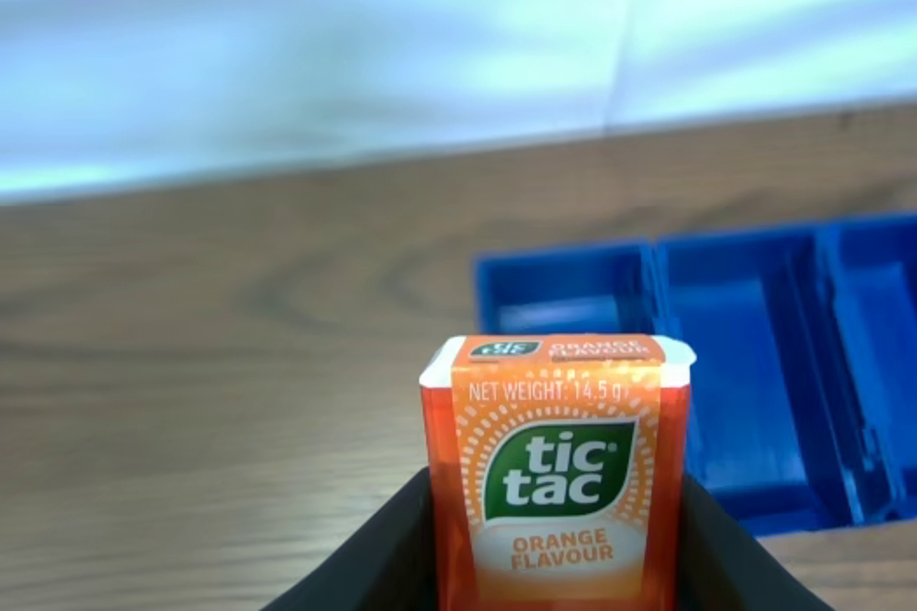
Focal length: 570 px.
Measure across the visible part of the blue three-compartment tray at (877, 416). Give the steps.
Physical size ≈ 16.9 cm
Edges: (766, 229), (795, 530)
Size in pixels = √((795 − 766)² + (530 − 229)²) = 302 px
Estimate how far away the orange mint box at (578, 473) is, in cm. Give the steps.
Physical size ≈ 3.4 cm
Edges: (432, 473), (682, 473)
Size in pixels = 682 − 432 = 250 px
Depth = focal length × physical size / size in pixels = 570 × 3.4 / 250 = 7.8 cm
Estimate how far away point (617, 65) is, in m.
0.352
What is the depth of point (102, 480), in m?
0.347
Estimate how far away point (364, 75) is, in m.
0.335
